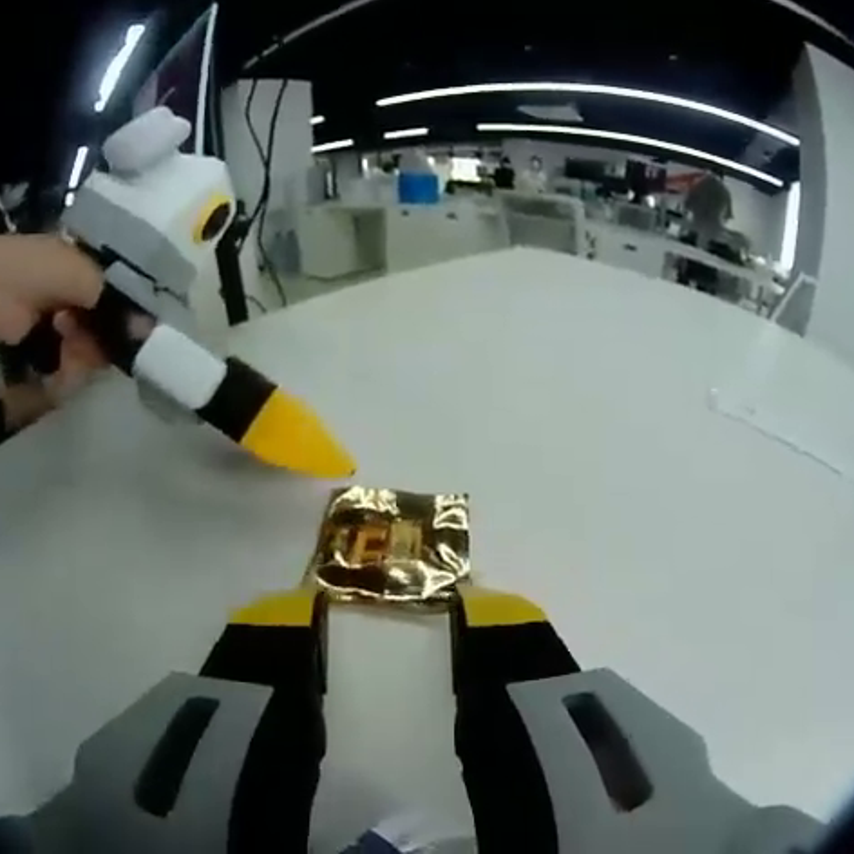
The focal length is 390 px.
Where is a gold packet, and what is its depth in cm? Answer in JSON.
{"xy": [393, 547], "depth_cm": 14.0}
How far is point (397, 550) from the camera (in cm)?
13.9
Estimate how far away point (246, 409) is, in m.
0.143
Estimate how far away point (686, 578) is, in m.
0.121
